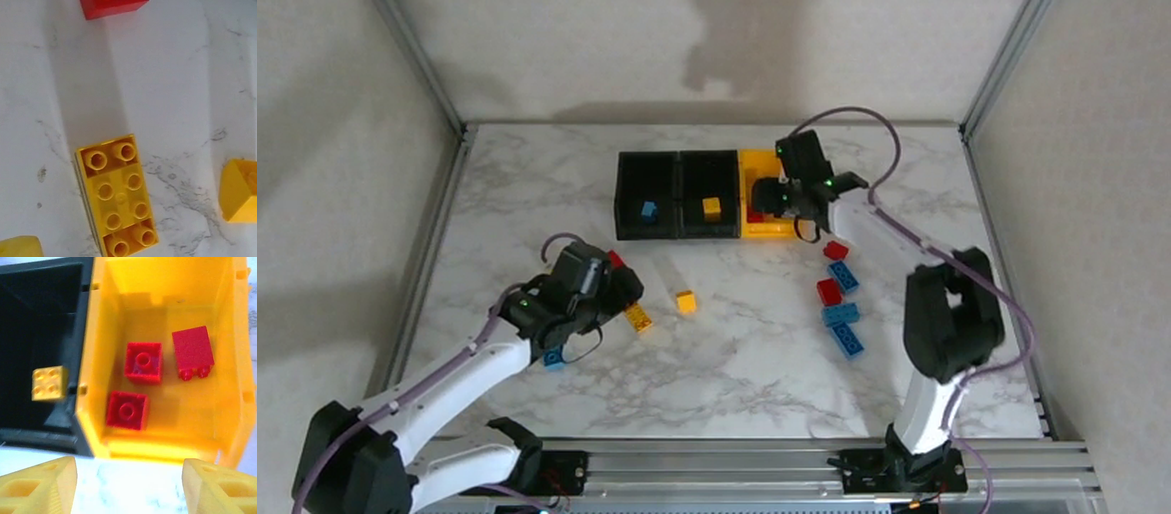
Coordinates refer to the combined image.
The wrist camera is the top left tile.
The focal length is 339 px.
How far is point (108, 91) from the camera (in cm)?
19.1
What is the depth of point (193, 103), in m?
0.218
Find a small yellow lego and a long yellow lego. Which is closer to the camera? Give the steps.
Small yellow lego: at (251, 190), depth ≈ 20.8 cm
Long yellow lego: at (115, 199), depth ≈ 17.5 cm
Depths: 17.5 < 20.8
Closer: long yellow lego
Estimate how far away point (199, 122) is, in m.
0.221
